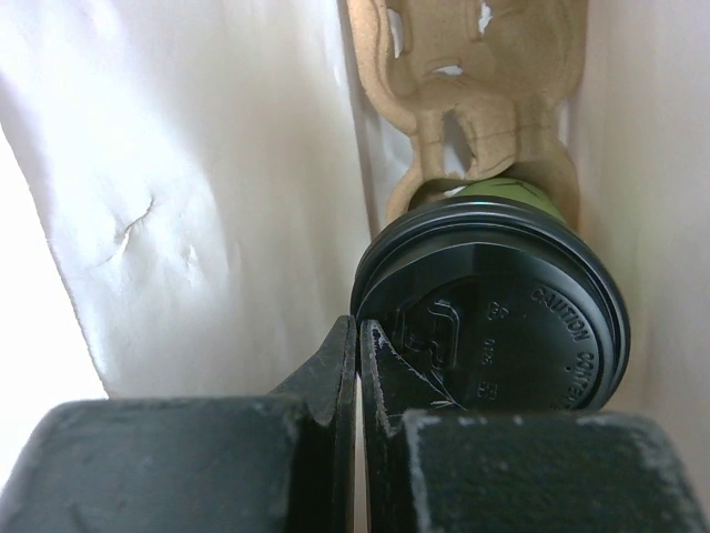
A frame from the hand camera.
the depth at the spot at (588, 372)?
Answer:
13.2 cm
If I'm looking through this camera, how far away is the spot at (170, 347)?
Answer:
29.5 cm
Compute the depth of the spot at (92, 264) in camera coordinates.
Answer:
27.2 cm
Between the spot at (296, 138) and the spot at (499, 230), what's the distance?
Answer:
16.6 cm
How far is the spot at (92, 264) located from the spot at (335, 271)?
Answer:
15.3 cm
What is the direct line distance between the spot at (588, 372) and the spot at (551, 160)?
Answer:
13.9 cm
Looking at this photo, is the spot at (551, 160) farther from the camera than the spot at (499, 230)? Write 1 for yes and 0 for no.
Answer:
1
Estimate depth: the spot at (335, 271).
Answer:
28.5 cm
